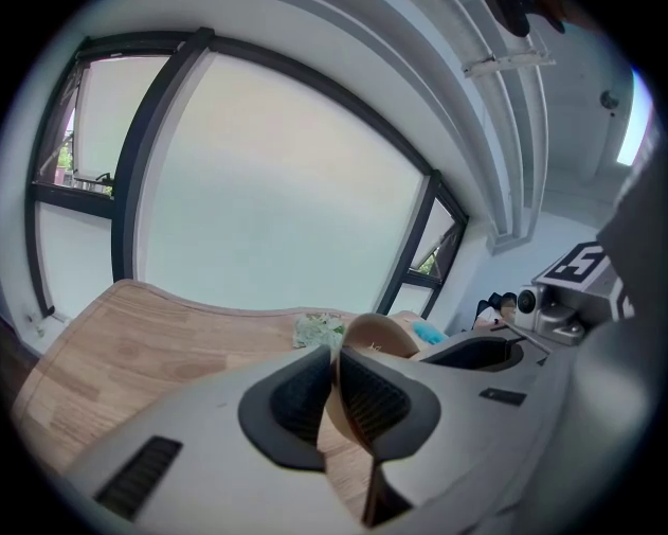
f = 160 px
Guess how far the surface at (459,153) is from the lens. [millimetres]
around 675 mm
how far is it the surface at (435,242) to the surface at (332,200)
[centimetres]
around 138.3 cm
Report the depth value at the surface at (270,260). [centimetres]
around 77.1 cm
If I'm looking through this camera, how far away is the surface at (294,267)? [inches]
around 33.4 in
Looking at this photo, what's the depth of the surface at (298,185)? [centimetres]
around 70.3 cm
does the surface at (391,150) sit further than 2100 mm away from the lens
no
